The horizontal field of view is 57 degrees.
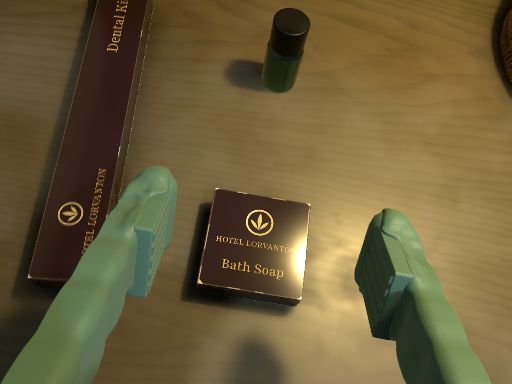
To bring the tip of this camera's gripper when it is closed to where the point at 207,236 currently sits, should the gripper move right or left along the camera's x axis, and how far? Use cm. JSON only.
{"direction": "left", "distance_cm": 3.0}

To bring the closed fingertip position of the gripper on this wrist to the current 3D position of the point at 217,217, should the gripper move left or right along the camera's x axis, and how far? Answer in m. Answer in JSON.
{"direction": "left", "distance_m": 0.025}

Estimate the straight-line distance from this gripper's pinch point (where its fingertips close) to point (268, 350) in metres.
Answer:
0.09

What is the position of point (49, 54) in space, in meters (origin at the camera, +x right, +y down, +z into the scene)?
(-0.132, -0.088, 0.298)

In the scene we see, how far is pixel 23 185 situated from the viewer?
0.26 m

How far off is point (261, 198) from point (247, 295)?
0.05 meters

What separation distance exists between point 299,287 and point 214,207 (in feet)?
0.20

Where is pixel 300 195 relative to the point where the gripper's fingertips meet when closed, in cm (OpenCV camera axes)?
(2.1, -1.2, 9.9)

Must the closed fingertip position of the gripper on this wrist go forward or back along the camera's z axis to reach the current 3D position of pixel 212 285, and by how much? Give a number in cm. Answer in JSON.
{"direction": "forward", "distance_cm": 5.4}

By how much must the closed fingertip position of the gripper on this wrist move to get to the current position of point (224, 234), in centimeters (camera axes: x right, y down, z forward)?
(-2.1, 0.8, 6.5)

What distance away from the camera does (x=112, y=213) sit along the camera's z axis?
5.64 inches

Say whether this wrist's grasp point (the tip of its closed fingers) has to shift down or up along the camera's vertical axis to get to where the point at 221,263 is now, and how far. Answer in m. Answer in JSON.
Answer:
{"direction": "down", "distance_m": 0.022}

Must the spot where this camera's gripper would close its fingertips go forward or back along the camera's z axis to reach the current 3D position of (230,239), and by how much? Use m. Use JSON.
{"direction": "forward", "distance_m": 0.064}

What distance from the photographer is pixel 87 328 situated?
3.94 inches

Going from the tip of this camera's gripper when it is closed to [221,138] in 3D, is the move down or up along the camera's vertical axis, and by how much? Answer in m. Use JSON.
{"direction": "up", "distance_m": 0.047}

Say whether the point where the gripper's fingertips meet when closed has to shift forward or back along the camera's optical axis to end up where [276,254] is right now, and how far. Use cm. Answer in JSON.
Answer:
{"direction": "forward", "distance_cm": 6.3}

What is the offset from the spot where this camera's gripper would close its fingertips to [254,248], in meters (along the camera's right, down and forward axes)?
(-0.006, 0.015, 0.063)

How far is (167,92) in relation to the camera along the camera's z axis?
11.64 inches

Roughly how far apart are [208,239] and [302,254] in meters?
0.05

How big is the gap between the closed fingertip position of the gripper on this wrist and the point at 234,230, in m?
0.07
